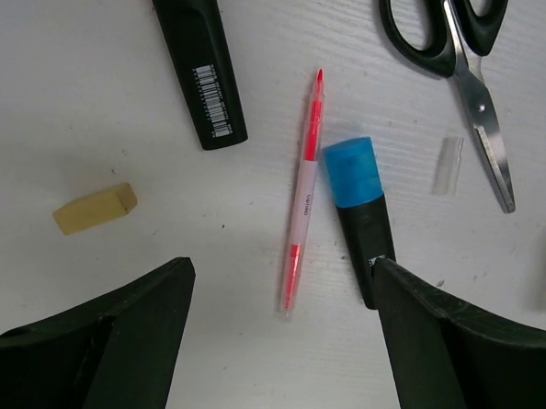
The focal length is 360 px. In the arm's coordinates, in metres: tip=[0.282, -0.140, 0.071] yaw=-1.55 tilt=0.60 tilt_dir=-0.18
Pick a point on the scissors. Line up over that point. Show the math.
Scissors: pixel (444, 59)
Where the gripper would land: (272, 222)
Error right in the picture ≈ 0.090 m
Error up in the picture ≈ 0.085 m
Picture right, in the arm's axes = (cos(yaw), sin(yaw)) = (cos(-1.55), sin(-1.55)) = (0.021, -1.000)
Picture up, in the arm's axes = (-sin(yaw), cos(yaw)) = (1.000, 0.021)
Move = error right · picture right + error up · picture up = 0.090 · (0.021, -1.000) + 0.085 · (1.000, 0.021) = (0.087, -0.088) m
Target = tip + move = (0.282, -0.140) + (0.087, -0.088) = (0.369, -0.228) m
Length of the move = √(0.087² + (-0.088)²) = 0.124 m
Lined up already (within 0.02 m)? 0.124 ≥ 0.02, so no
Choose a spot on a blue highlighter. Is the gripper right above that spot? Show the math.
Blue highlighter: pixel (350, 160)
Where the gripper would land: (272, 222)
Error right in the picture ≈ 0.040 m
Error up in the picture ≈ 0.036 m
Picture right, in the arm's axes = (cos(yaw), sin(yaw)) = (cos(-1.55), sin(-1.55)) = (0.021, -1.000)
Picture up, in the arm's axes = (-sin(yaw), cos(yaw)) = (1.000, 0.021)
Move = error right · picture right + error up · picture up = 0.040 · (0.021, -1.000) + 0.036 · (1.000, 0.021) = (0.037, -0.039) m
Target = tip + move = (0.282, -0.140) + (0.037, -0.039) = (0.319, -0.179) m
Length of the move = √(0.037² + (-0.039)²) = 0.054 m
Lined up (within 0.02 m)? 0.054 ≥ 0.02, so no
